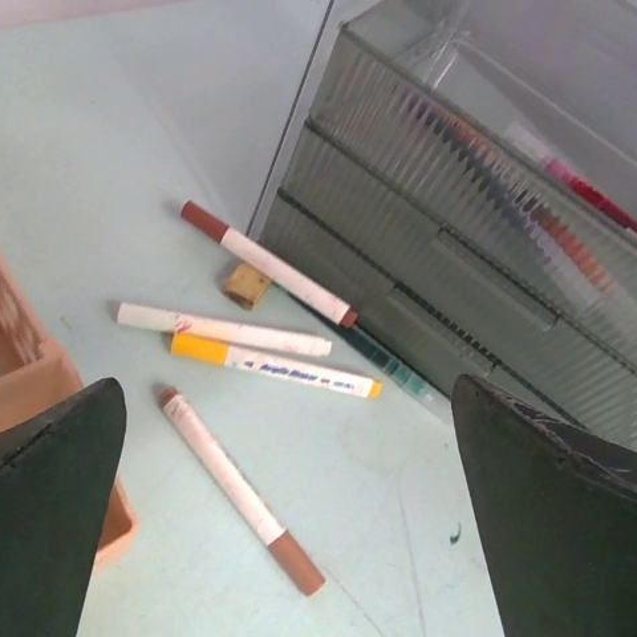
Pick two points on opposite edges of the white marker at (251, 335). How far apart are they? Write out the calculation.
Actual span ≈ 12.3 cm
Endpoints: (117, 312), (330, 349)
Span in the image = √((330 − 117)² + (349 − 312)²) = 216 px
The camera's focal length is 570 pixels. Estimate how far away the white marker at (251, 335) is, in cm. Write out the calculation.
Distance = focal length × actual span / span in the image = 570 × 12.3 / 216 = 32.5 cm
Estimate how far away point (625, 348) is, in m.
0.26
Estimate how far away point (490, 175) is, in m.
0.26
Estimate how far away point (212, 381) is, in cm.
31.4
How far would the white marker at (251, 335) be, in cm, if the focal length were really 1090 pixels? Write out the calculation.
Distance = focal length × actual span / span in the image = 1090 × 12.3 / 216 = 62.1 cm
